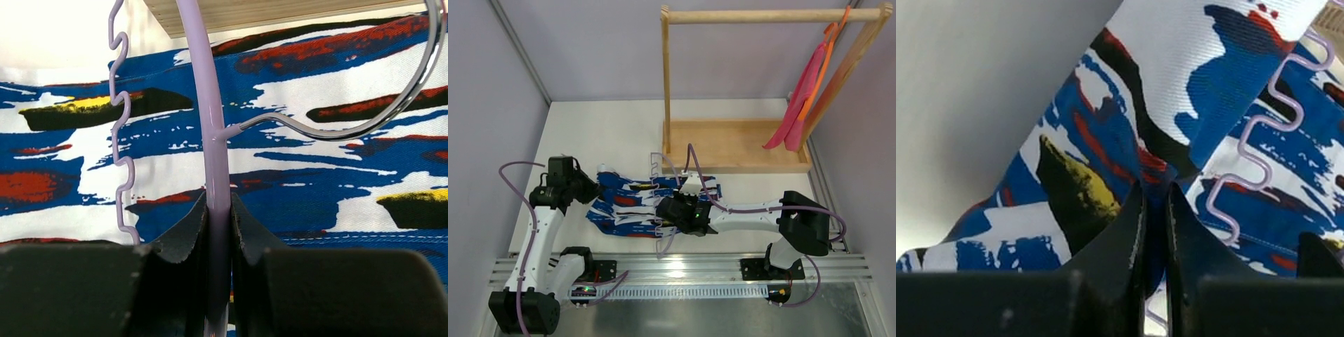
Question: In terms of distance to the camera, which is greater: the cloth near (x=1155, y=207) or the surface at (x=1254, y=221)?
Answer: The surface at (x=1254, y=221)

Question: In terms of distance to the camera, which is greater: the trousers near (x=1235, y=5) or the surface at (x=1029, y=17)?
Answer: The surface at (x=1029, y=17)

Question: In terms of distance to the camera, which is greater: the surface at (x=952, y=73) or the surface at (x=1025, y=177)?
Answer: The surface at (x=952, y=73)

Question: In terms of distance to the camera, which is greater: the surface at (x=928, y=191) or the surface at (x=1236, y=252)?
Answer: The surface at (x=1236, y=252)

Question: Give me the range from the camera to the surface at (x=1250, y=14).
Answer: 133 mm

